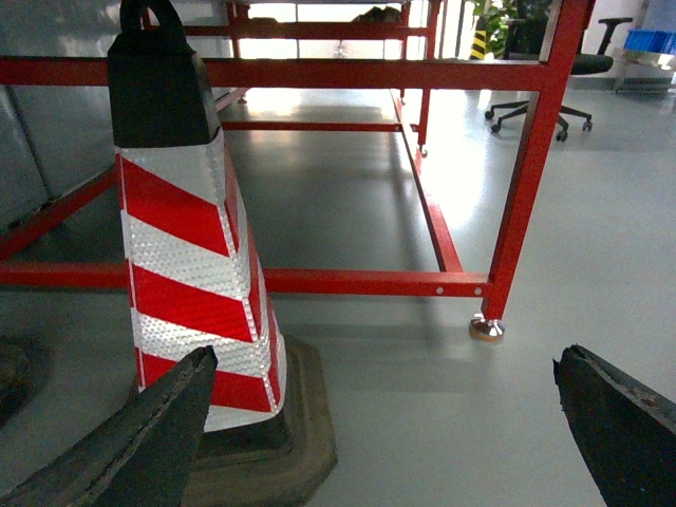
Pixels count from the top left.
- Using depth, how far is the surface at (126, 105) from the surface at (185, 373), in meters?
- Straight line: 0.45 meters.
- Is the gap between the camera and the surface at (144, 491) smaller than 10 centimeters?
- yes
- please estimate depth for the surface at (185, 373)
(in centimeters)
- Approximately 8 centimeters.
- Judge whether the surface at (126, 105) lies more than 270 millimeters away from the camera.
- yes
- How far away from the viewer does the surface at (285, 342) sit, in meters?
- 0.86 meters or so.
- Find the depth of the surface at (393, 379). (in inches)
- Looks like 33 inches.
